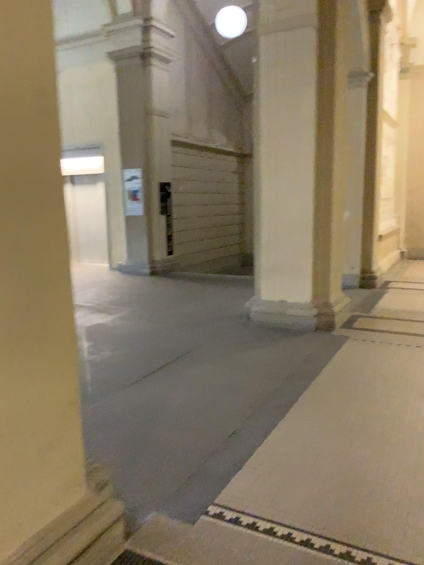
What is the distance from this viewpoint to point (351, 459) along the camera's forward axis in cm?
253

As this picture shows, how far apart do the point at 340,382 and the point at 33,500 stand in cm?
253

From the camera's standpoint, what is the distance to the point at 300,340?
4.80 m

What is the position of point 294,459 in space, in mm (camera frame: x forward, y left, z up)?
(2547, -433, -956)

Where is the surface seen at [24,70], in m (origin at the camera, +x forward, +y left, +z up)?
(1.50, 0.60, 0.66)

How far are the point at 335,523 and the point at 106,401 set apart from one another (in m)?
1.84

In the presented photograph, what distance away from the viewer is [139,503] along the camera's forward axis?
7.34 ft

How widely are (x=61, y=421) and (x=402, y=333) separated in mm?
3975

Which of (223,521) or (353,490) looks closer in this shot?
(223,521)

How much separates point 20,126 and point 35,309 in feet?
1.94

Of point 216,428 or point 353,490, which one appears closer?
point 353,490

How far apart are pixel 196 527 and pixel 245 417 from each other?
1.10m

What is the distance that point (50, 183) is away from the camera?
1.60 m

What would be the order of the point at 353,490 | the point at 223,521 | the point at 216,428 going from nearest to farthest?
the point at 223,521
the point at 353,490
the point at 216,428

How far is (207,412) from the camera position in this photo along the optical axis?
3.17 metres

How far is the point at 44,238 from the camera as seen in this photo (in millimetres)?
1602

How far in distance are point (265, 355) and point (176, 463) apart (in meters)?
1.92

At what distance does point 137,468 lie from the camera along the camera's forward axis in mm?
2545

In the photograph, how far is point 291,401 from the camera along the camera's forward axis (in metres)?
3.29

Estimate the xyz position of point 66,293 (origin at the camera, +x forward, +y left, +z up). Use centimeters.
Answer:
(170, 53, -5)

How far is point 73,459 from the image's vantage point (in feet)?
5.88

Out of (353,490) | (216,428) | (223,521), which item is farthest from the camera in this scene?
(216,428)
